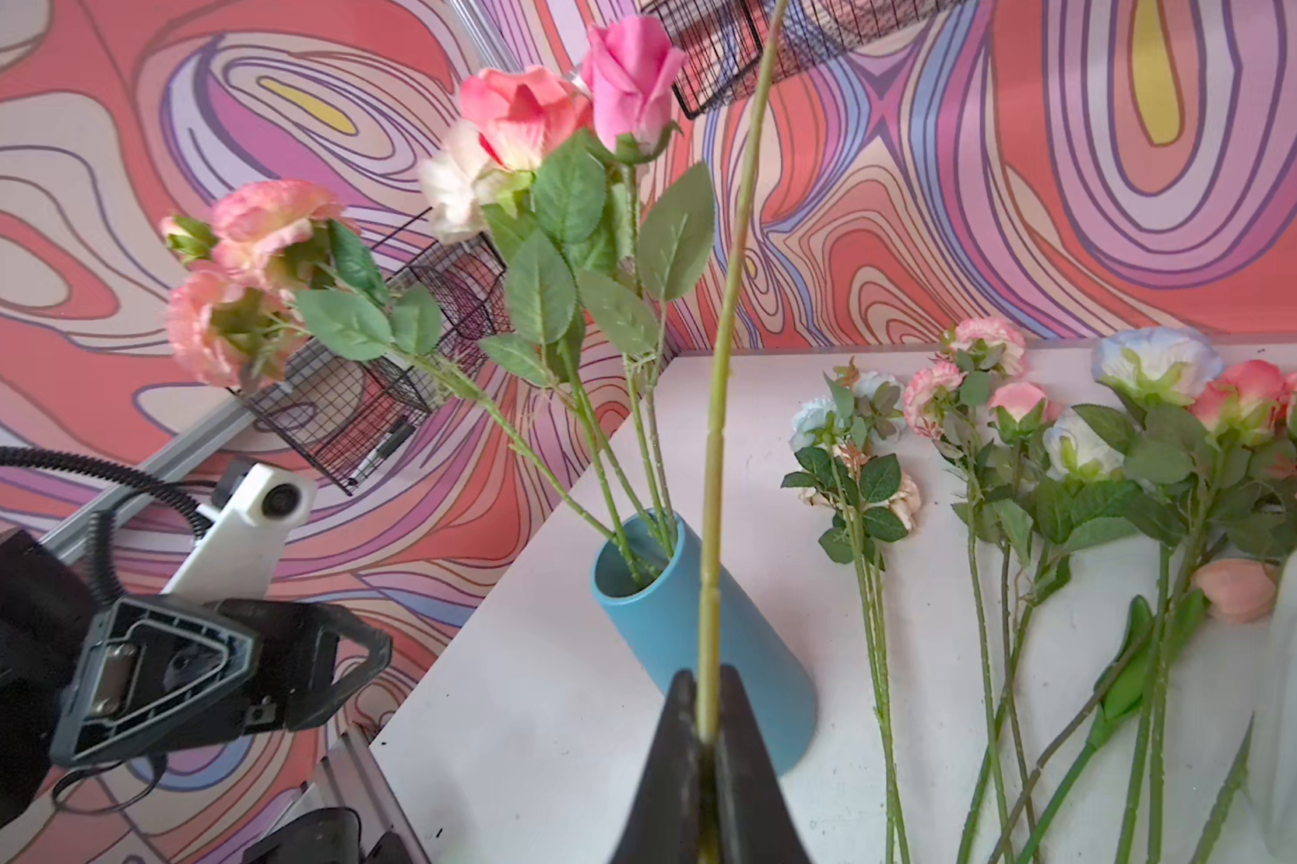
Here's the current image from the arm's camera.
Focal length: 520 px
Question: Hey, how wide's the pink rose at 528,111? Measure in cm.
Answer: 5.8 centimetres

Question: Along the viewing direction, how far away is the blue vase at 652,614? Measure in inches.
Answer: 12.6 inches

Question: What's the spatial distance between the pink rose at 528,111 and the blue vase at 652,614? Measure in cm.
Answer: 27.7 centimetres

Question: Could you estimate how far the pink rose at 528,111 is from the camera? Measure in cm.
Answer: 28.1 centimetres

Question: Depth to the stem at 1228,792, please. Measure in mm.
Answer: 294 millimetres

